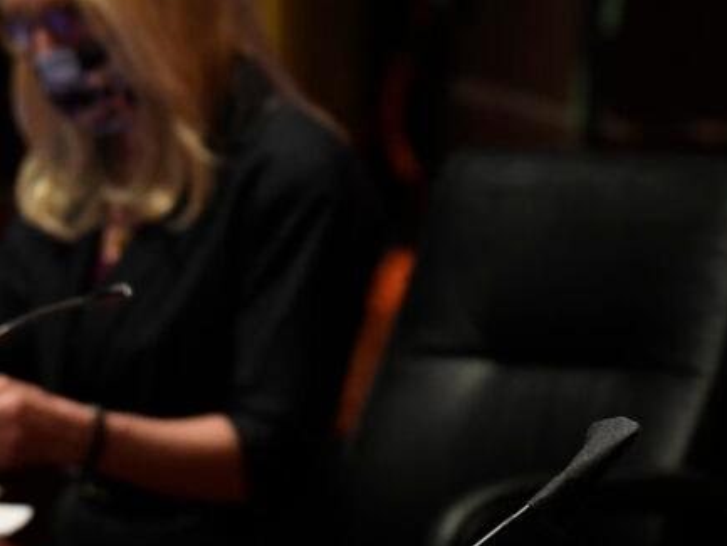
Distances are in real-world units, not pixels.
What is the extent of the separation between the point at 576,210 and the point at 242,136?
409 millimetres

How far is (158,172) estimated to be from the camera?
25.4ft

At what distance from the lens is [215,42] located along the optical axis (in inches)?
308

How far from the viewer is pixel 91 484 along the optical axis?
25.1 feet

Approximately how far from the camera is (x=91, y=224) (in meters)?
7.93

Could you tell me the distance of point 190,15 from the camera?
25.4ft

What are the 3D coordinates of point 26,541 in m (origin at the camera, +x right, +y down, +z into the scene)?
(-0.48, 0.38, 9.30)

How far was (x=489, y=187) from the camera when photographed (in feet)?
26.1

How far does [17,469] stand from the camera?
890 cm

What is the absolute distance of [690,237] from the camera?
761 cm

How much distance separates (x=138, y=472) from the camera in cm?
753

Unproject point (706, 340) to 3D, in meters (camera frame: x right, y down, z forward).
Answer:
(0.39, 0.08, 7.49)

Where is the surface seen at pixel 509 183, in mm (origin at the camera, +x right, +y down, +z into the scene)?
(177, -108, 7937)
